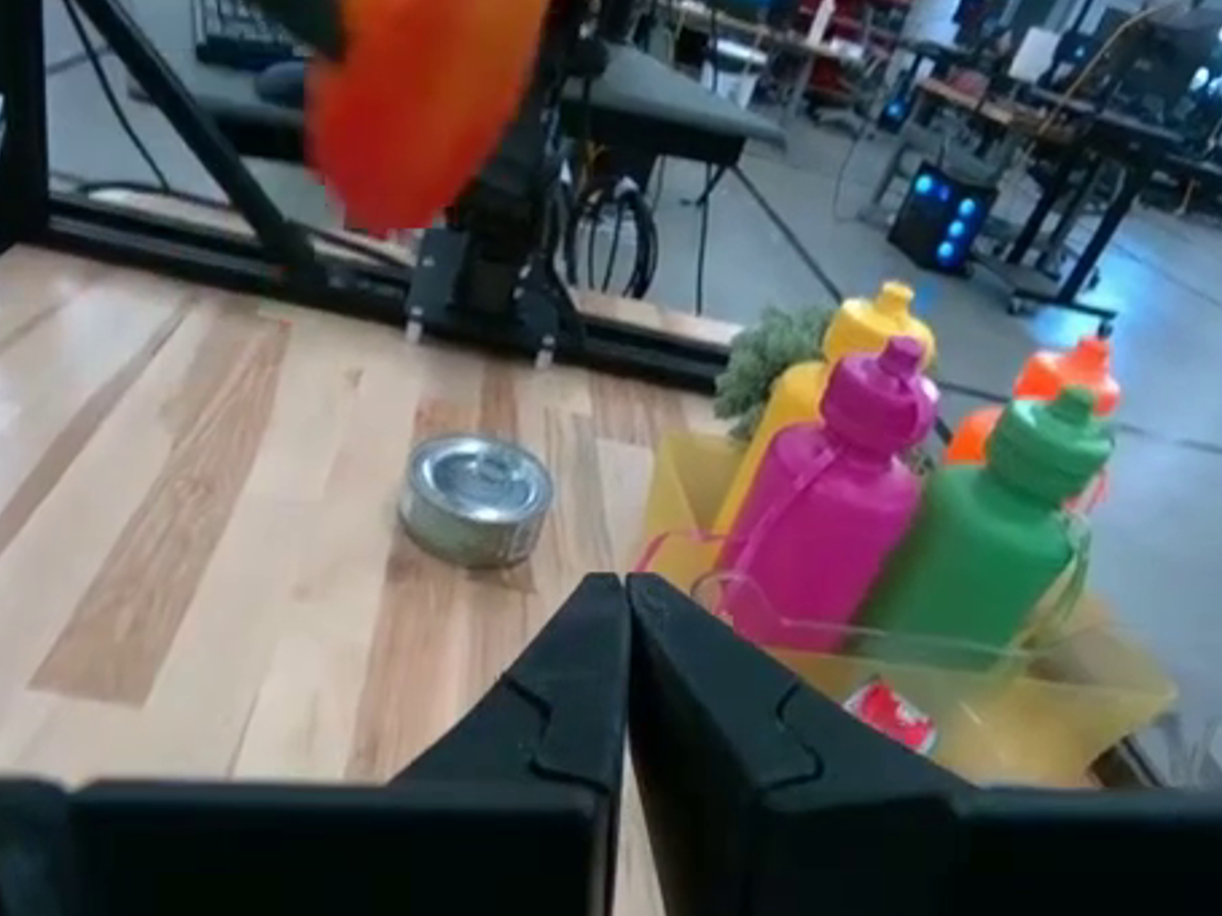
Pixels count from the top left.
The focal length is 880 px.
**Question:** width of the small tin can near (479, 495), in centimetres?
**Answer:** Something like 8.1 cm.

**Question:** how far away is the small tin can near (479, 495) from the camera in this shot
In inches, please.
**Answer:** 19.3 in from the camera.

